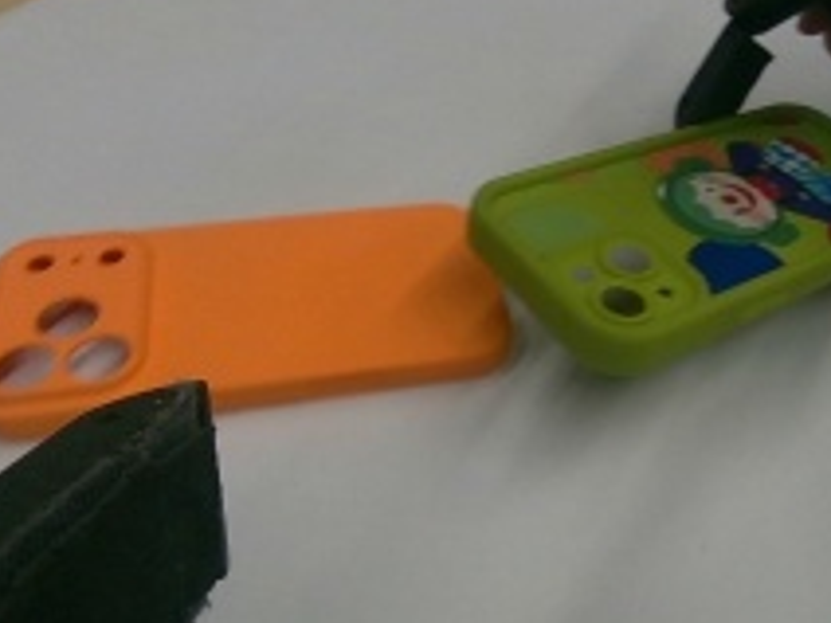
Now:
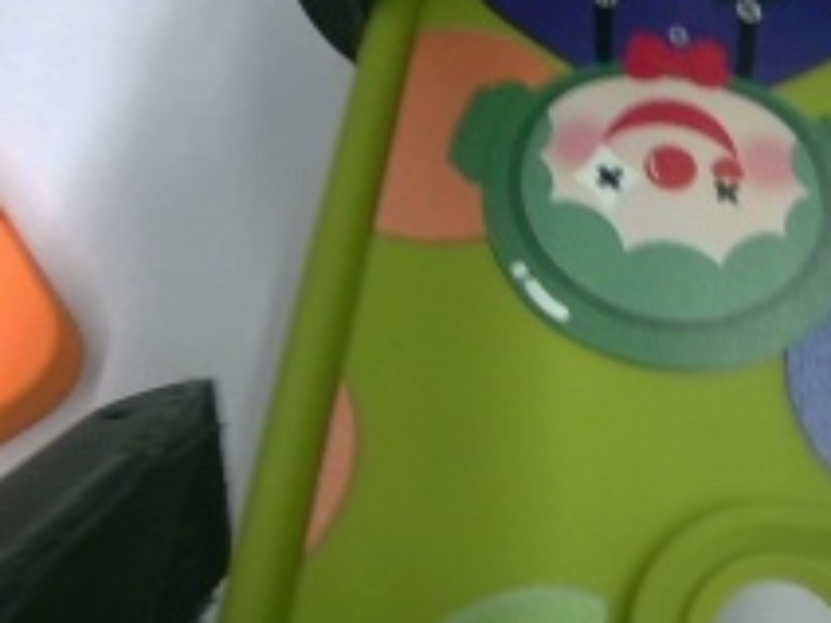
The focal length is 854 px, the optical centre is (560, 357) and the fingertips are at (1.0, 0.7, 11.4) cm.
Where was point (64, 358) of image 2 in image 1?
[499, 353]
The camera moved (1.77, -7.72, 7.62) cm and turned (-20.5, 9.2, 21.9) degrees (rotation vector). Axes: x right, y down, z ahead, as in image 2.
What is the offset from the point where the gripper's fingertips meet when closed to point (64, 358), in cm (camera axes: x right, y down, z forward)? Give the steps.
In image 1: (499, 353)
Lens distortion: small
Without the rotation = (499, 353) rotated by (20.5, -9.2, -21.9) degrees = (293, 90)
Disparity in y = 90 - 358 = -268 px
Pixels from centre = 90 - 357 = -267 px
Depth = (focal length * move down - pixels from centre * move ahead) / disparity = (854 * (-7.72) - (-267) * 7.62) / (-268) = (-6592.88 - (-2034.54)) / (-268) = -4558.34 / (-268) = 17.0 cm
Right of the camera = (x - centre x) * depth / focal length = (64 - 560) * 17.0 / 854 = -9.9 cm
Down from the camera = (y - centre y) * depth / focal length = (358 - 357) * 17.0 / 854 = 0.0 cm
Offset = (right, down, depth) - fingertips = (-9.9, 0.0, 17.0) - (1.0, 0.7, 11.4) = (-10.9, -0.7, 5.6) cm
Between the fingers? no
